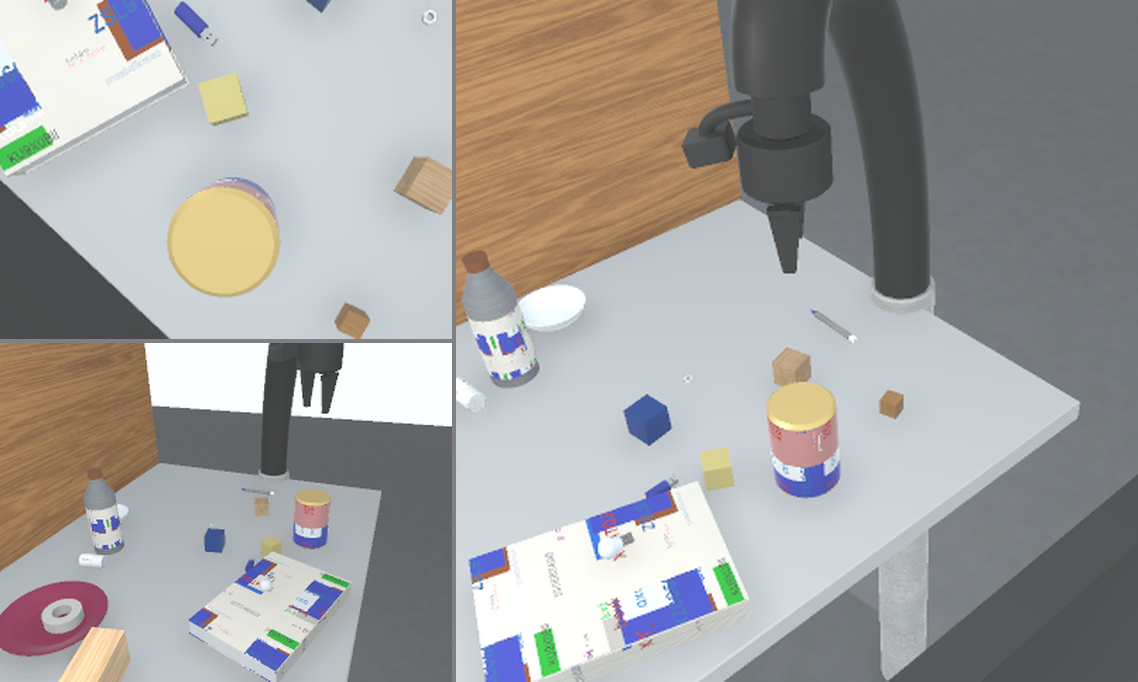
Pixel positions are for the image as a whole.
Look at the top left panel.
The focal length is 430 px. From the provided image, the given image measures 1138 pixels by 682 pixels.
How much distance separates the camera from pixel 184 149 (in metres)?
0.382

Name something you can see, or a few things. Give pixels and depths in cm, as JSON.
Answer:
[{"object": "block", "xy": [351, 321], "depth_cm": 35.2}, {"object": "book", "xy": [9, 27], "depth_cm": 36.2}, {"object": "cube", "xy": [223, 100], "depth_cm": 34.6}, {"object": "plug", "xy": [195, 24], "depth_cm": 36.5}, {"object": "can", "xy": [225, 238], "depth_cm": 27.0}]

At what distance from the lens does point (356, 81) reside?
14.41 inches

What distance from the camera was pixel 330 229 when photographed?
37.2cm

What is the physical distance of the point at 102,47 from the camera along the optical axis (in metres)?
0.356

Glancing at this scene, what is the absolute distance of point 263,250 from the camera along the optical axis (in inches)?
10.57

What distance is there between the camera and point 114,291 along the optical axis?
104.6 cm

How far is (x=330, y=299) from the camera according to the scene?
0.375 metres
